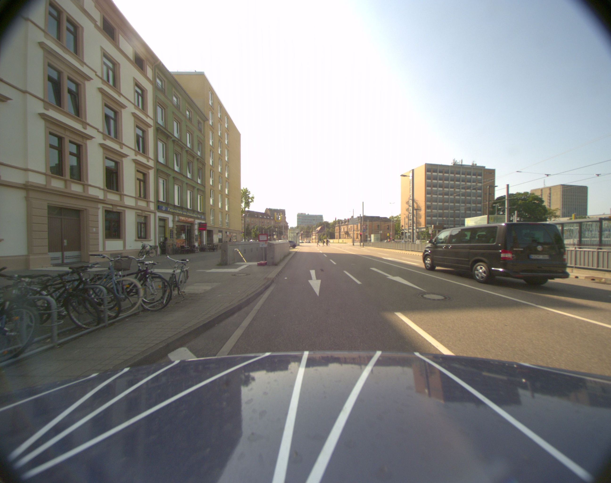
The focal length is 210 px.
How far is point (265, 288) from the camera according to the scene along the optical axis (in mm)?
7067

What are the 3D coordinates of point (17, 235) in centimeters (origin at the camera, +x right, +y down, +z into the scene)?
(-1306, -37, 969)

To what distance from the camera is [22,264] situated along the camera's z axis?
384 inches

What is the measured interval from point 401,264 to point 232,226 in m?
31.1

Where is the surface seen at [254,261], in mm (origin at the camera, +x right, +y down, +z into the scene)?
(-4470, 1467, 18252)

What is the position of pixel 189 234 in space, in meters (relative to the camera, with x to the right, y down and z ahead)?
(-13.63, -1.06, 24.86)

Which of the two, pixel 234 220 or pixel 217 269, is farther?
pixel 234 220

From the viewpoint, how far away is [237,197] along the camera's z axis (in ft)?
131

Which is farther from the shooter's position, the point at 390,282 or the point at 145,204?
the point at 145,204

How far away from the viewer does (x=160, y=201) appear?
2003 centimetres

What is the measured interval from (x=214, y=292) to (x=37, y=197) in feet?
37.3

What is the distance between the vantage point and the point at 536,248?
546 cm

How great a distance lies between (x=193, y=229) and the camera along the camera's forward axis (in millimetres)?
24779

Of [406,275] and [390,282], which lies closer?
[390,282]

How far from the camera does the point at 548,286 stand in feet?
17.3

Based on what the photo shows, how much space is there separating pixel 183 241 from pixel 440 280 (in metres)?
23.9

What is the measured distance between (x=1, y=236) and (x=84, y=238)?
338 cm

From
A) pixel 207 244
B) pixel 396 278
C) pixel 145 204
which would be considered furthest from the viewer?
pixel 207 244

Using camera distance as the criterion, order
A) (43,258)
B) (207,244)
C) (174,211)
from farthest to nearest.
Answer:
(207,244)
(174,211)
(43,258)

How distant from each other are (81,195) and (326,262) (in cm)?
1507

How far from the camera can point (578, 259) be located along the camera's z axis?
17.5 feet

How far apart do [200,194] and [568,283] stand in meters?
29.6

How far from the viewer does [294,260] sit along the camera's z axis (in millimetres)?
17482
